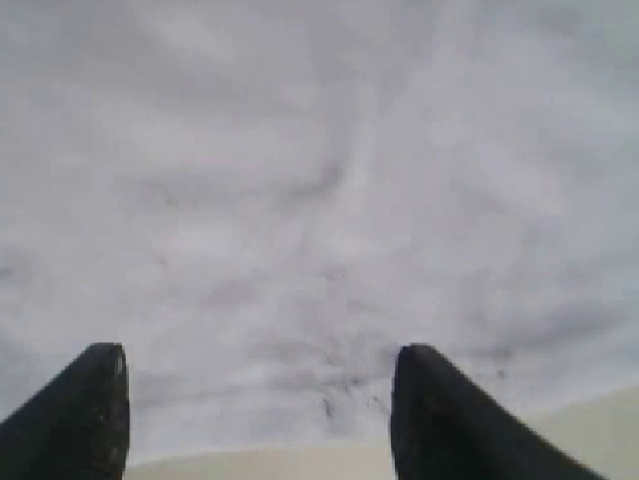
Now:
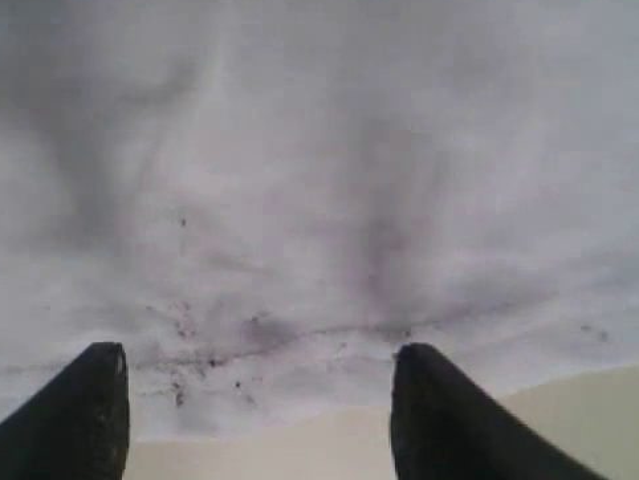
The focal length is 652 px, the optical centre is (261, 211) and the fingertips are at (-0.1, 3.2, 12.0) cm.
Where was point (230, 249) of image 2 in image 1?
[366, 297]
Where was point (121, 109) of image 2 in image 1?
[286, 200]
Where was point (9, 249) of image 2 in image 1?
[203, 305]
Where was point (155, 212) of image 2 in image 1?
[310, 272]
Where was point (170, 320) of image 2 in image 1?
[320, 351]
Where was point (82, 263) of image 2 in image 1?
[255, 311]
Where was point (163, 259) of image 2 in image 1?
[316, 306]
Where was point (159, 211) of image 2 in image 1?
[313, 271]
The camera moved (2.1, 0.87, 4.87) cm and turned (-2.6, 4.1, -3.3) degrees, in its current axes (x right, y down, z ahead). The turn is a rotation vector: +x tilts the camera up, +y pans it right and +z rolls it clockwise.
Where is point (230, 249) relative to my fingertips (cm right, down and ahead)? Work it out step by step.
In image 1: (366, 297)
Lens distortion: small
With the camera's turn undone = (366, 297) rotated by (2.6, -4.1, 3.3) degrees = (314, 271)
Shift in x = 314 - 230 = 84 px
Pixels from centre = 314 - 261 = 53 px
Depth = (focal length × move right - pixels from centre × move ahead) / shift = (652 × 2.1 - 53 × 4.87) / 84 = (1369.2 - 258.11) / 84 = 1111.09 / 84 = 13.2 cm
Right of the camera = (x - centre x) × depth / focal length = (230 - 261) × 13.2 / 652 = -0.6 cm
Down from the camera = (y - centre y) × depth / focal length = (249 - 211) × 13.2 / 652 = 0.8 cm
From the fingertips = (right, down, depth) - fingertips = (-0.6, 0.8, 13.2) - (-0.1, 3.2, 12.0) = (-0.5, -2.4, 1.2) cm
Between the fingers? no
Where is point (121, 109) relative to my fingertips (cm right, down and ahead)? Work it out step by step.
In image 1: (286, 200)
Lens distortion: small
With the camera's turn undone = (286, 200) rotated by (2.6, -4.1, 3.3) degrees = (241, 170)
Shift in x = 241 - 121 = 120 px
Pixels from centre = 241 - 261 = -20 px
Depth = (focal length × move right - pixels from centre × move ahead) / shift = (652 × 2.1 - (-20) × 4.87) / 120 = (1369.2 - (-97.4)) / 120 = 1466.6 / 120 = 12.2 cm
Right of the camera = (x - centre x) × depth / focal length = (121 - 261) × 12.2 / 652 = -2.6 cm
Down from the camera = (y - centre y) × depth / focal length = (109 - 211) × 12.2 / 652 = -1.9 cm
From the fingertips = (right, down, depth) - fingertips = (-2.6, -1.9, 12.2) - (-0.1, 3.2, 12.0) = (-2.5, -5.1, 0.2) cm
Between the fingers? no
